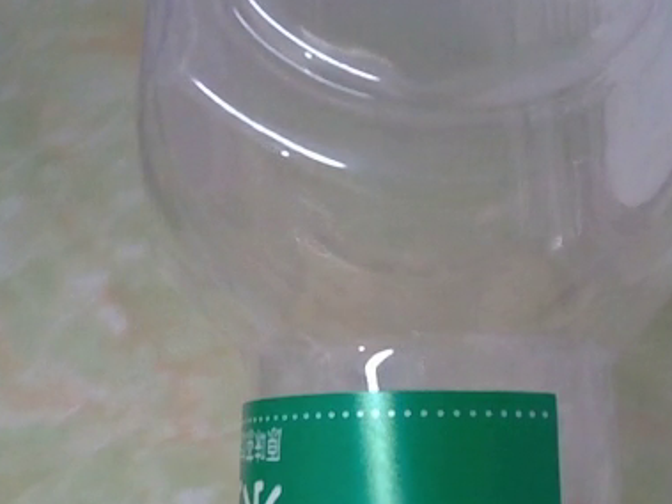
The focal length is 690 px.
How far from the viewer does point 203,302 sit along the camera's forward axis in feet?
0.936

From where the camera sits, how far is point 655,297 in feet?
0.868

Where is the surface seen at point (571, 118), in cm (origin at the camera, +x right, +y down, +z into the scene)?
(7.9, -4.5, 22.5)

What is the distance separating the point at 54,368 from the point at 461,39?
0.194 metres

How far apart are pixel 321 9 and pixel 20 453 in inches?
7.39

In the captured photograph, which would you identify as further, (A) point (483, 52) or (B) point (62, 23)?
(B) point (62, 23)

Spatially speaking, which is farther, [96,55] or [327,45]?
[96,55]

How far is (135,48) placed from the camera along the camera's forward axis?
1.260 feet

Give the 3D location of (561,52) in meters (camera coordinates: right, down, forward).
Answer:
(0.079, -0.070, 0.236)

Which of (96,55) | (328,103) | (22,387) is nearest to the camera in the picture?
(328,103)

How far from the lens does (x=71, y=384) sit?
0.882 feet

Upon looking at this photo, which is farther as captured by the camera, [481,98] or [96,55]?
[96,55]

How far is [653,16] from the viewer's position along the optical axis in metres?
0.251

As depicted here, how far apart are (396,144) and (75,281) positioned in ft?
0.512

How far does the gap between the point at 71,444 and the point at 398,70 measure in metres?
0.174

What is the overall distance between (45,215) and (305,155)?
160 mm

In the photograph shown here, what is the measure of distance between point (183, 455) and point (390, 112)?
0.139 m

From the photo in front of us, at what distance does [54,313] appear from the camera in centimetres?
28.8

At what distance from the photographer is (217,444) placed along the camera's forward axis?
0.250 meters

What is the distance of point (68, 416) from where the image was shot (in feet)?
0.858

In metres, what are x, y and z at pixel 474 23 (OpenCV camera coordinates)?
(0.048, -0.080, 0.240)

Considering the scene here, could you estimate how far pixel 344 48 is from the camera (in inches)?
9.23

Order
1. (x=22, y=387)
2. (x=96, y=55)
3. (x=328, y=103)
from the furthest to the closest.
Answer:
(x=96, y=55), (x=22, y=387), (x=328, y=103)
